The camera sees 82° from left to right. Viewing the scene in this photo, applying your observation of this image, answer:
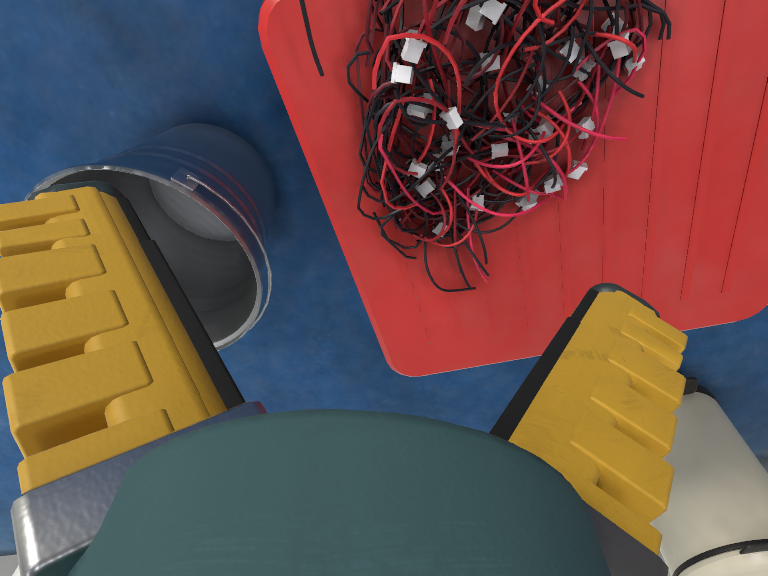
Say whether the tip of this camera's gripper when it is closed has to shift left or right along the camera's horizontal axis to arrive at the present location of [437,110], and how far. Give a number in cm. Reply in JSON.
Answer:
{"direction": "right", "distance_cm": 2.9}

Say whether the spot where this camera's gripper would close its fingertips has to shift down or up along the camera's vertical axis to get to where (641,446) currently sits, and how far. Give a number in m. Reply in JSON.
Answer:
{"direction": "down", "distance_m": 0.027}

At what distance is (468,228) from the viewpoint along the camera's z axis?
0.249 metres

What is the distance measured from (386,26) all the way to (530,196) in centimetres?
12.1

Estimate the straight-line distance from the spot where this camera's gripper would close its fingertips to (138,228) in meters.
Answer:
0.054

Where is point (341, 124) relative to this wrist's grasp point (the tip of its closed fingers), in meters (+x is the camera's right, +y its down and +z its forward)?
(-0.017, -0.084, 0.115)

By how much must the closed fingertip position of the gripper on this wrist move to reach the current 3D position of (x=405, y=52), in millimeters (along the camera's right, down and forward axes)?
(13, -90, 55)

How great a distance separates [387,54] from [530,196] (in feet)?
0.371

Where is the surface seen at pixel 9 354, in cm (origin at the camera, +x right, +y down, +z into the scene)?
(-5.1, 0.9, 6.1)

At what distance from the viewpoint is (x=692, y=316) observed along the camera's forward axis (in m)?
0.308

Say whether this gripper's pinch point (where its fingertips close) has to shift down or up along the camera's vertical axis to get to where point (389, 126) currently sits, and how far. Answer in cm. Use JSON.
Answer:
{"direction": "up", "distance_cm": 7.5}

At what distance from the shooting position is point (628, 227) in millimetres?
267

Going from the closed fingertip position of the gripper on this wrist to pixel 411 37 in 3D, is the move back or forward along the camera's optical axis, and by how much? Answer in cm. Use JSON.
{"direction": "forward", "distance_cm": 4.2}

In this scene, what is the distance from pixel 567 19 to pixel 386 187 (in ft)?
0.359

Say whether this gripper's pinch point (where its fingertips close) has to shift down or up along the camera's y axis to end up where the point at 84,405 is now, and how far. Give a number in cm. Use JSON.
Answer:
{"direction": "down", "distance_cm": 1.6}

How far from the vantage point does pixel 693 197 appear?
25.4 centimetres

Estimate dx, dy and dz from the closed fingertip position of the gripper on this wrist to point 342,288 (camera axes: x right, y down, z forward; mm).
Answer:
(-76, 2, 748)

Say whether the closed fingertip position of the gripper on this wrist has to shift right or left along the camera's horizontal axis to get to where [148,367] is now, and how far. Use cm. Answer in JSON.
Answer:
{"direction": "left", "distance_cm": 2.9}

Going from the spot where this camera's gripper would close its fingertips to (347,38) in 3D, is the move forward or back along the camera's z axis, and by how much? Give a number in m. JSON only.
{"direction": "forward", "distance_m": 0.091}

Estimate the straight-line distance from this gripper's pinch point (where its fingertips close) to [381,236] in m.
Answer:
0.159
